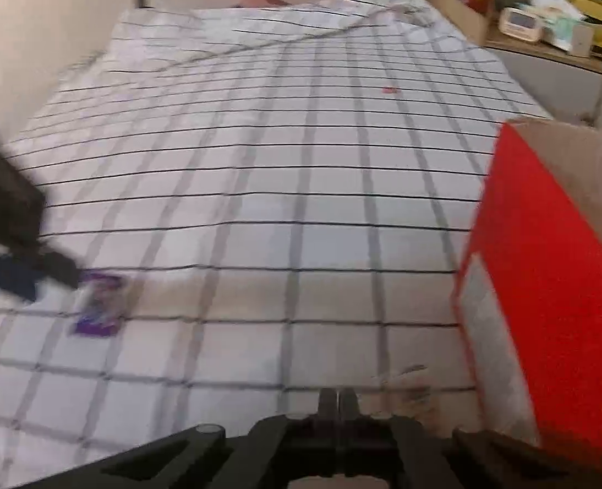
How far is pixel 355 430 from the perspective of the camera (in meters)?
0.088

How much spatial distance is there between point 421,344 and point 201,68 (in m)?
0.523

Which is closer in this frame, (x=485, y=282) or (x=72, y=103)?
(x=485, y=282)

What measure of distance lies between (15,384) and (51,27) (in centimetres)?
105.5

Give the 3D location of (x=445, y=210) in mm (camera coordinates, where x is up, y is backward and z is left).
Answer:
(26, -274, -101)

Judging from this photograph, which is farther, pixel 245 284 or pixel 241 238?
pixel 241 238

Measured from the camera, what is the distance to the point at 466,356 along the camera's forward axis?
0.186 metres

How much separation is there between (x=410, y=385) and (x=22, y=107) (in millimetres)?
1280

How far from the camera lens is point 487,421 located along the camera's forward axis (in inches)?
6.15

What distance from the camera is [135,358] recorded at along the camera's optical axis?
19.4cm

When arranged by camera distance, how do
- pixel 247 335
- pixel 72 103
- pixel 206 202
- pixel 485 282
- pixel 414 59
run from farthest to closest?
pixel 414 59, pixel 72 103, pixel 206 202, pixel 247 335, pixel 485 282

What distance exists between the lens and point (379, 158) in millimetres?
329

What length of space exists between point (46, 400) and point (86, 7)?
40.45 inches

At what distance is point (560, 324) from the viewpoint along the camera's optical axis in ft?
0.349

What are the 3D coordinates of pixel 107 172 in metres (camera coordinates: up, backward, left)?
(0.069, -0.341, 0.176)

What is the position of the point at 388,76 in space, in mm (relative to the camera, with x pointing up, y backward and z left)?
(220, -490, -108)

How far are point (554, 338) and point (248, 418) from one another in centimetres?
12.8

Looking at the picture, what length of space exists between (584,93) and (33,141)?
943mm

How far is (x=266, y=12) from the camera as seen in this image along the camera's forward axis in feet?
2.394

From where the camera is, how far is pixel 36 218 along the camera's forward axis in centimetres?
13.7

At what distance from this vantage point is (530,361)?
124 mm

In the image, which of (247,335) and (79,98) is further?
(79,98)

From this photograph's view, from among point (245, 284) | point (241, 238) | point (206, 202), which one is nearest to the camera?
point (245, 284)
